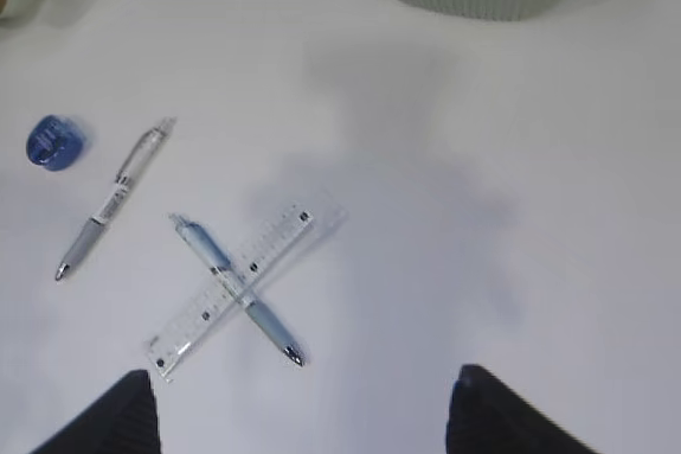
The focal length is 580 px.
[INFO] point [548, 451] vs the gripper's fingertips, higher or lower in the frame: lower
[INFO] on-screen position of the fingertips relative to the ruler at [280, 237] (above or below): below
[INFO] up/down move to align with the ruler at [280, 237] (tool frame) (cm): 7.4 down
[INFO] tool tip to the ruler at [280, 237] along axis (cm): 26.4
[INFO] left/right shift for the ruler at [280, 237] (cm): 0.8 to the left
